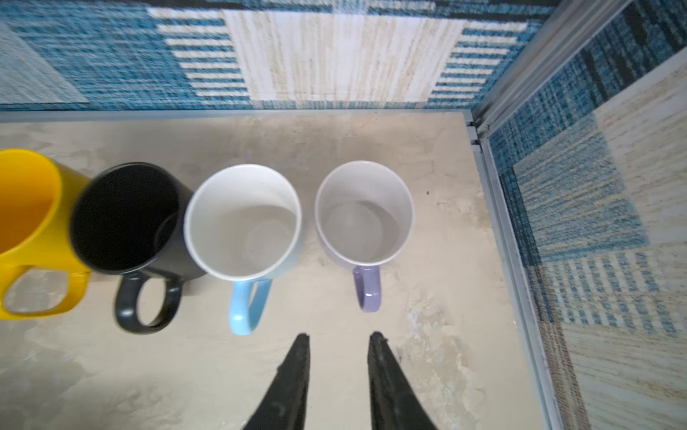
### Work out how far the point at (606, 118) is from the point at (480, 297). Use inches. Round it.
8 inches

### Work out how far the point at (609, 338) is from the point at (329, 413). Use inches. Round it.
11 inches

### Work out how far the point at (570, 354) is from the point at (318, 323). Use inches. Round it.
11 inches

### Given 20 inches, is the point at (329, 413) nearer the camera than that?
Yes

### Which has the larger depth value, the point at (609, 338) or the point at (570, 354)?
The point at (570, 354)

